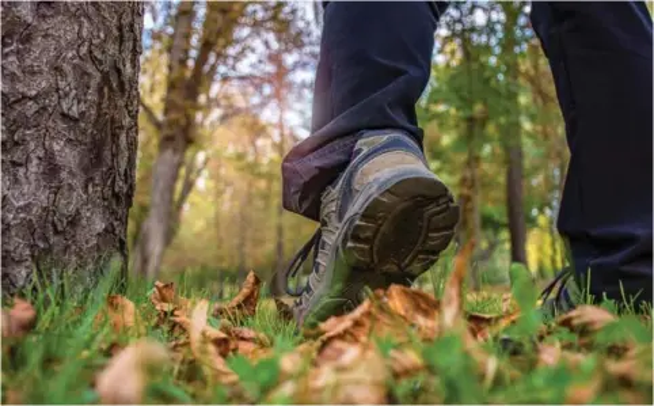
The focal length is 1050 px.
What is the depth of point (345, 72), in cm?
124.6
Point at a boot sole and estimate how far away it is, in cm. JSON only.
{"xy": [387, 243], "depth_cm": 113.5}
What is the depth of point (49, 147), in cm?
114.0
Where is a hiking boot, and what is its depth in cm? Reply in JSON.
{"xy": [373, 227], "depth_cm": 111.4}
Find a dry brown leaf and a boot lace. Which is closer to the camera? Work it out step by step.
Dry brown leaf: at (209, 344), depth ≈ 94.9 cm
Boot lace: at (299, 264), depth ≈ 132.7 cm
Depths: 94.9 < 132.7
Answer: dry brown leaf
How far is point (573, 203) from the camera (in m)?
1.276
